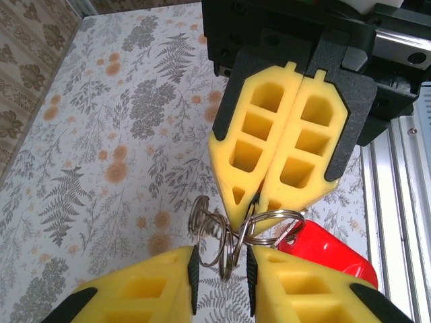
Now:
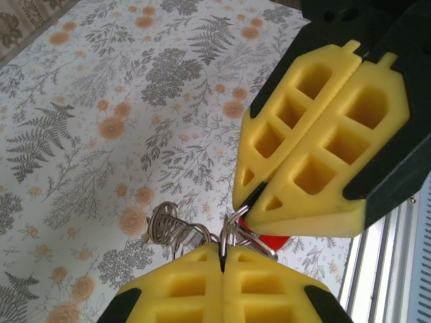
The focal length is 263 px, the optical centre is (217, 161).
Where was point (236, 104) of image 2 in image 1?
[215, 108]
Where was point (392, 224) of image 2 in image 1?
[400, 160]
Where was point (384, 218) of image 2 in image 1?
[390, 159]
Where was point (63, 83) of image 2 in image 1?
[66, 149]
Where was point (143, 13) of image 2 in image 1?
[110, 62]
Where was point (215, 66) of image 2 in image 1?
[186, 81]
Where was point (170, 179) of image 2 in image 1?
[179, 197]
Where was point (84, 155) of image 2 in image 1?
[101, 204]
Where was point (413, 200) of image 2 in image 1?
[414, 131]
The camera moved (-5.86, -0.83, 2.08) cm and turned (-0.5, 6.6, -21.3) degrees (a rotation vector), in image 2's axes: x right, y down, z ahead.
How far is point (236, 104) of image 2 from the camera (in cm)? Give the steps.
Same point in image 1: (215, 108)
Lens distortion: small
With the camera's turn undone = (215, 108) rotated by (0.5, -6.6, 21.3) degrees = (205, 103)
Disparity in x = 205 - 236 = -31 px
Pixels from centre = 205 - 217 = -12 px
Depth = (focal length * move right - pixels from centre * move ahead) / disparity = (263 * (-5.86) - (-12) * 2.08) / (-31) = (-1541.18 - (-24.96)) / (-31) = -1516.22 / (-31) = 48.9 cm
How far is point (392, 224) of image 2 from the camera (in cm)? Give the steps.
Same point in image 1: (400, 160)
Lens distortion: small
With the camera's turn undone = (400, 160) rotated by (0.5, -6.6, 21.3) degrees = (348, 215)
Disparity in x = 348 - 392 = -44 px
Pixels from centre = 348 - 217 = 131 px
Depth = (focal length * move right - pixels from centre * move ahead) / disparity = (263 * (-5.86) - 131 * 2.08) / (-44) = (-1541.18 - 272.48) / (-44) = -1813.66 / (-44) = 41.2 cm
